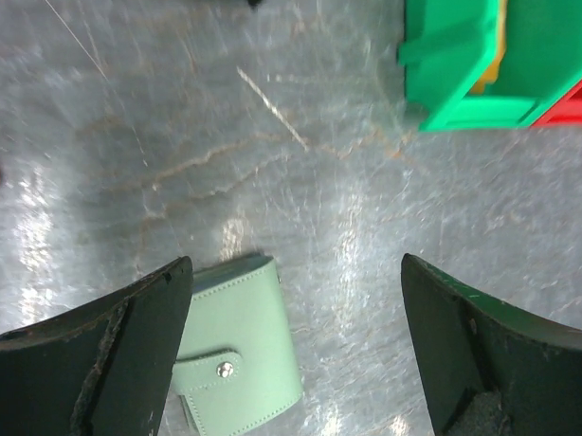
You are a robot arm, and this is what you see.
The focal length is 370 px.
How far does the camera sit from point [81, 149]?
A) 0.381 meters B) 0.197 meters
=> B
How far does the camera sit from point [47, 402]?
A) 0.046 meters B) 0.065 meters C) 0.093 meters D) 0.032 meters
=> B
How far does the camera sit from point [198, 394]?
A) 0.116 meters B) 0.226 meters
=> B
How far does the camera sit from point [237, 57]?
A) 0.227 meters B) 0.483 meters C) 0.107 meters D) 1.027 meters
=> A
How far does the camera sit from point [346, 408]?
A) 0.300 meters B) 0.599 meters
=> A
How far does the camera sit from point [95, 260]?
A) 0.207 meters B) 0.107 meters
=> A
